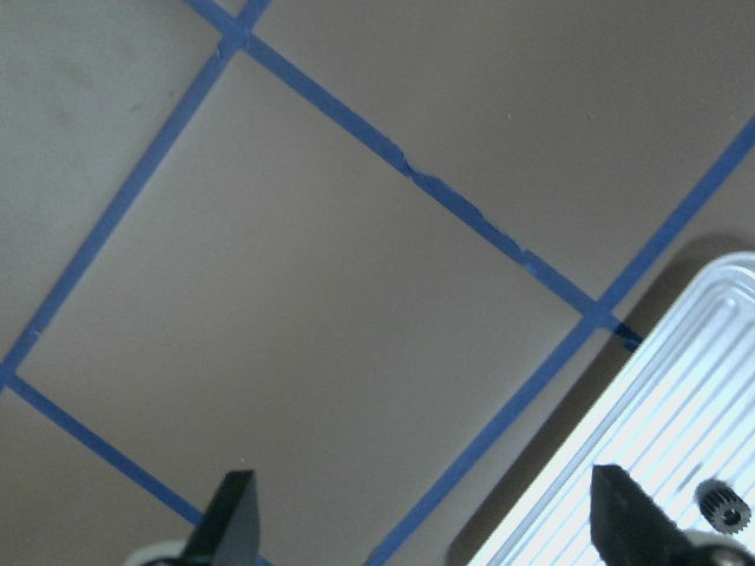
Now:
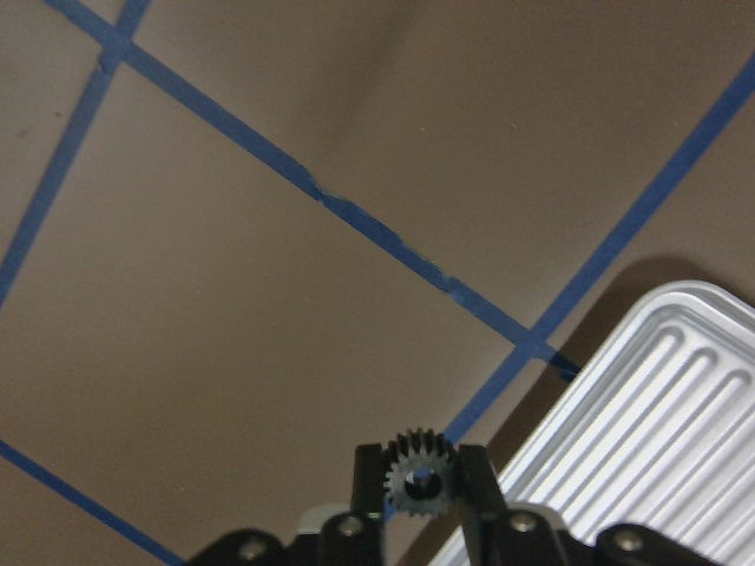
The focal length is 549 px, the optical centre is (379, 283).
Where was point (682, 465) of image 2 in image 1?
[736, 433]
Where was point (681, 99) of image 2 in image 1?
[734, 94]
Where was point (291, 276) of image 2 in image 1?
[378, 247]
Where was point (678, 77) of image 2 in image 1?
[732, 75]
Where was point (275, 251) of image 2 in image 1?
[364, 223]
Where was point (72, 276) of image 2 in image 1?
[168, 244]
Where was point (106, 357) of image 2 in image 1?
[191, 324]
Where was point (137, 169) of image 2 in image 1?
[242, 145]
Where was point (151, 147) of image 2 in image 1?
[257, 125]
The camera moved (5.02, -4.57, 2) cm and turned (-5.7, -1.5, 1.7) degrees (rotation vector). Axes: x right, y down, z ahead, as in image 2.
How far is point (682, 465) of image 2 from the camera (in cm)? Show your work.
Match in image 1: (736, 433)
Lens distortion: small
With the camera's turn undone = (736, 433) rotated by (5.7, 1.5, -1.7) degrees = (752, 367)
Parallax in y = 367 - 465 = -98 px
Pixels from centre = 367 - 283 = 84 px
Depth = (focal length * move down - pixels from centre * move ahead) / parallax = (549 * (-4.57) - 84 * 2) / (-98) = (-2508.93 - 168) / (-98) = -2676.93 / (-98) = 27.3 cm
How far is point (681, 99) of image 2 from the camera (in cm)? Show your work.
Match in image 1: (734, 94)
Lens distortion: small
With the camera's turn undone = (734, 94) rotated by (5.7, 1.5, -1.7) degrees = (763, 15)
Parallax in y = 15 - 99 = -84 px
Pixels from centre = 15 - 283 = -268 px
Depth = (focal length * move down - pixels from centre * move ahead) / parallax = (549 * (-4.57) - (-268) * 2) / (-84) = (-2508.93 - (-536)) / (-84) = -1972.93 / (-84) = 23.5 cm
